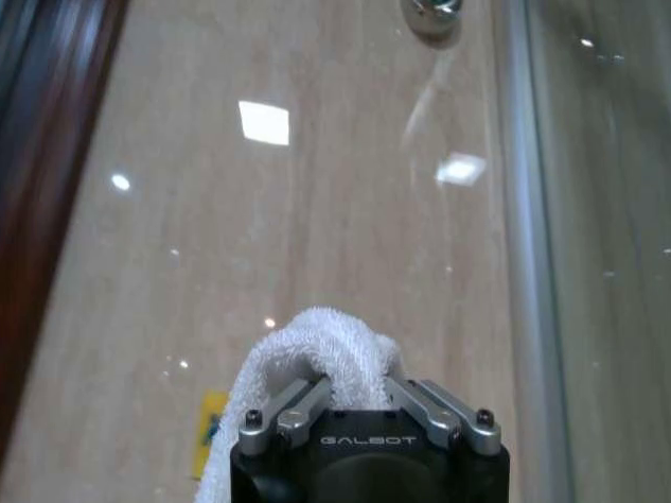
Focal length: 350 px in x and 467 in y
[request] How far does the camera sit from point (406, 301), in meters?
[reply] About 0.41 m
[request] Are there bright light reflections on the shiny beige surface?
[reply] Yes, several bright reflections can be seen on it.
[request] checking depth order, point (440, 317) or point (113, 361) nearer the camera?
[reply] Point (113, 361)
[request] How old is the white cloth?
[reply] Can't tell from the photo.
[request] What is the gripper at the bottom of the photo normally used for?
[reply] It is used for grasping and holding objects.
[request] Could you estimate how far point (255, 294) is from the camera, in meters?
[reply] About 0.39 m
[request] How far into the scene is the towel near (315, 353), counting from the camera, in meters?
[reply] About 0.17 m
